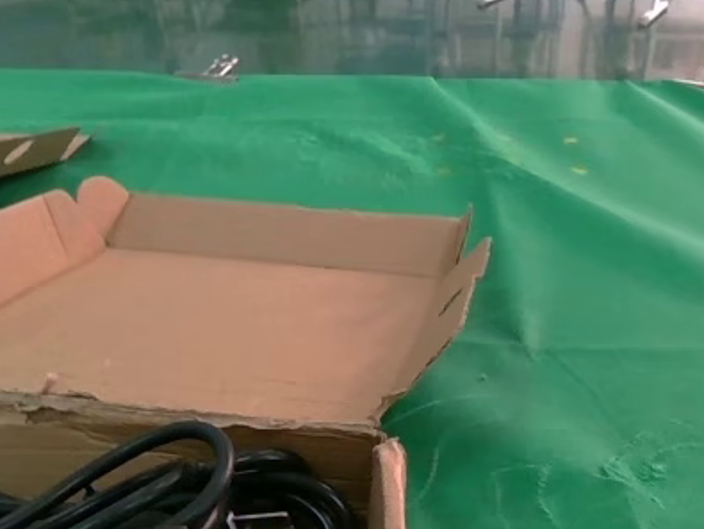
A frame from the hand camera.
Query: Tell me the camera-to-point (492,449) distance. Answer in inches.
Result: Roughly 12.0 inches
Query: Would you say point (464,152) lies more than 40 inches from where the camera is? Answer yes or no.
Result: No
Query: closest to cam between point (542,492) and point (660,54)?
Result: Point (542,492)
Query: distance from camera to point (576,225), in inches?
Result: Roughly 17.9 inches
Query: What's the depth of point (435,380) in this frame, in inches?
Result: Roughly 13.4 inches
